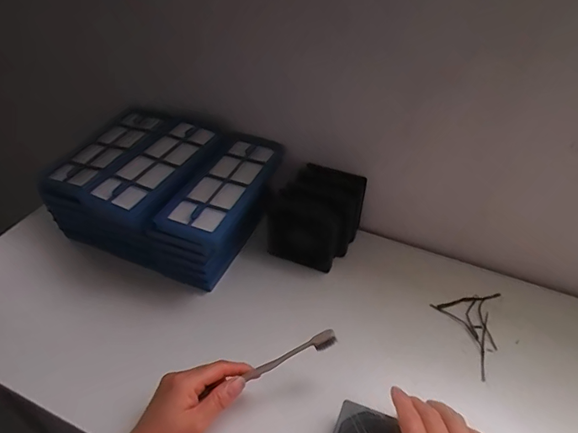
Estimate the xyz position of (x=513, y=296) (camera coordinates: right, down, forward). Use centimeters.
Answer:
(32.5, 11.6, 61.0)

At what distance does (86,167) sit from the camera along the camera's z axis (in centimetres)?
57.4

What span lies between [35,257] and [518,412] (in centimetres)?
74.4

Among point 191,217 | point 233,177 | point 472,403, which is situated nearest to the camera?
point 191,217

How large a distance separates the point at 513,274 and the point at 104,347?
1.988ft

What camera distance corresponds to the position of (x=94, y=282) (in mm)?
630

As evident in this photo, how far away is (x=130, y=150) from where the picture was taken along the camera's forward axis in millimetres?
594

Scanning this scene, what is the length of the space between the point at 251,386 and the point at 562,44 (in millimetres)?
467

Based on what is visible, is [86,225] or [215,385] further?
[86,225]

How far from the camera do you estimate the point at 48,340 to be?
0.620 metres

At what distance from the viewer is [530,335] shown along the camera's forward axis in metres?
0.621

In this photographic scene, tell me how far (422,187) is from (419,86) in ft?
0.439

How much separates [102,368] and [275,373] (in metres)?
0.308

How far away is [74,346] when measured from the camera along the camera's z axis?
630 millimetres

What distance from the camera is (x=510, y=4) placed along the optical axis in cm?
40.9

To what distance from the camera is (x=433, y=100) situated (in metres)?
0.505

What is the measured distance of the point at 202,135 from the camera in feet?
2.013

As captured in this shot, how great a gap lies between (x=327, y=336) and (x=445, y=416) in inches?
5.12

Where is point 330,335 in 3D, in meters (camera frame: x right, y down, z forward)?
(0.043, 0.123, 0.439)

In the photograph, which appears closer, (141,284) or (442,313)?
(442,313)

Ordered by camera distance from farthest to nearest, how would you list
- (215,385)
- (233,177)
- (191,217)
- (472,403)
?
1. (472,403)
2. (233,177)
3. (191,217)
4. (215,385)

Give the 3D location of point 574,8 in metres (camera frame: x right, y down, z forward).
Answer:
(0.259, -0.189, 0.383)

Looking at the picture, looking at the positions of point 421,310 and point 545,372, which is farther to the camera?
point 545,372
